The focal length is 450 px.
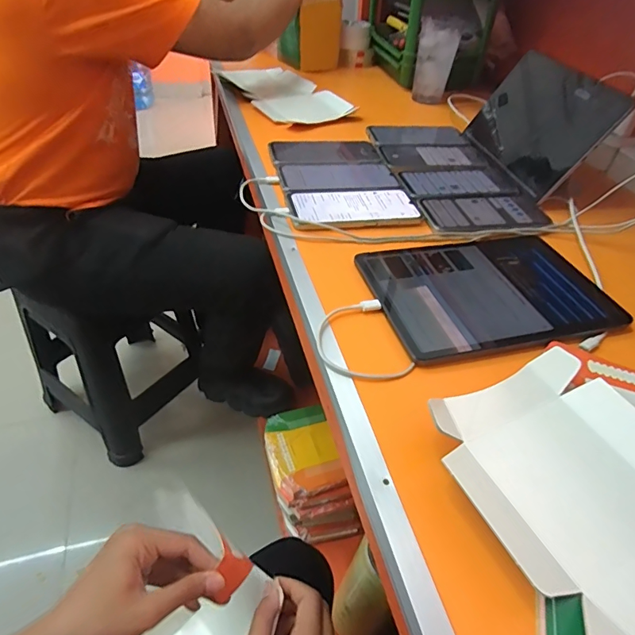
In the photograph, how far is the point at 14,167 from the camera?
2.464 ft

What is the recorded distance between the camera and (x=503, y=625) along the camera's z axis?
0.912 feet

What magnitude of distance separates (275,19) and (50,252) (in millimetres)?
588

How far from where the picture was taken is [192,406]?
1357mm

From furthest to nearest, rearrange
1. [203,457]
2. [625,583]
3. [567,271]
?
[203,457]
[567,271]
[625,583]

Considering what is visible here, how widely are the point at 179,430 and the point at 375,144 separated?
1018mm

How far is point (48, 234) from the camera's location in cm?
78.7

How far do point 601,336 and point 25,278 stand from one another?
875mm

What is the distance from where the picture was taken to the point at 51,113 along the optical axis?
74.2 centimetres

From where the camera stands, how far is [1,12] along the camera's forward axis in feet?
2.187

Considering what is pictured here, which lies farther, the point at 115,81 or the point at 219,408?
the point at 219,408

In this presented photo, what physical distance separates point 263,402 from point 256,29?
2.700ft

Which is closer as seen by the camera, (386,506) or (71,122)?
(386,506)

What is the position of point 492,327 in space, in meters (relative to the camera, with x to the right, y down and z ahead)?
(0.170, 0.010, 0.433)

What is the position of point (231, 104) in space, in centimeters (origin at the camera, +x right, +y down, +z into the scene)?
(-17.3, -42.8, 89.5)

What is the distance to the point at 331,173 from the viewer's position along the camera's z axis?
0.644 metres

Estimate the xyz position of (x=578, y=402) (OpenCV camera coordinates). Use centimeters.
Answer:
(21.5, 7.0, 36.7)

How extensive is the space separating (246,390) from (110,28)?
79.3cm

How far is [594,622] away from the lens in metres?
0.250

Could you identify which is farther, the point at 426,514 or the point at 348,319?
the point at 348,319

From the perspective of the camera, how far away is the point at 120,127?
0.843 meters

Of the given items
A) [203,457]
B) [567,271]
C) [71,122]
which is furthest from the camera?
[203,457]

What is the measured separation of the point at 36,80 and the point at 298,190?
19.26 inches
